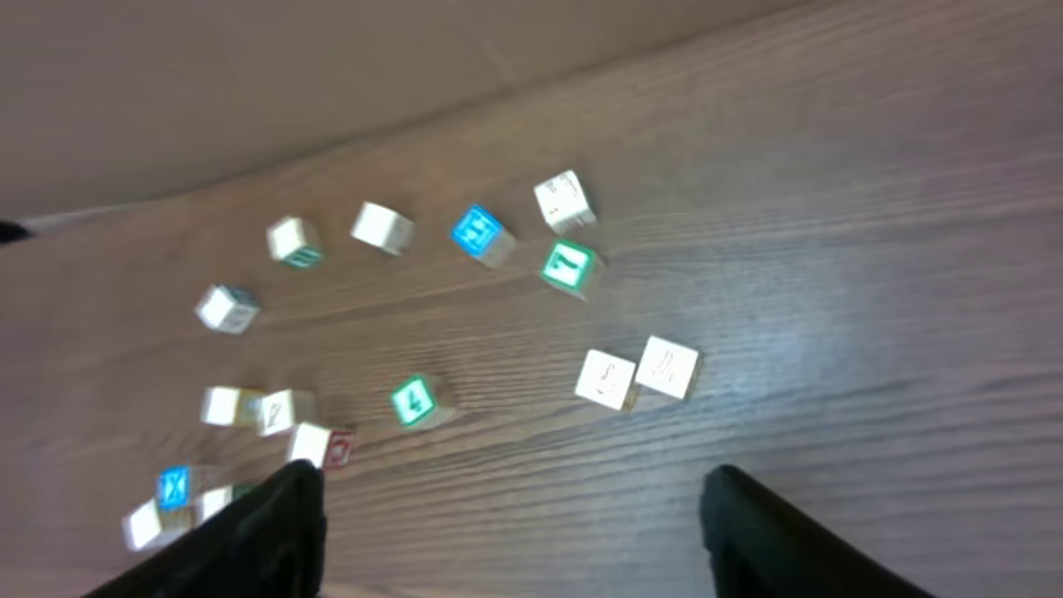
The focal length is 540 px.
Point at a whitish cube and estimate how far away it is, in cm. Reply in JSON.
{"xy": [670, 359], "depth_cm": 31.6}
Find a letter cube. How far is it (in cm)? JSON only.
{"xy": [482, 238], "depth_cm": 38.5}
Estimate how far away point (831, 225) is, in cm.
32.7
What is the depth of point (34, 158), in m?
0.54
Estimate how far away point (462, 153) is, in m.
0.45
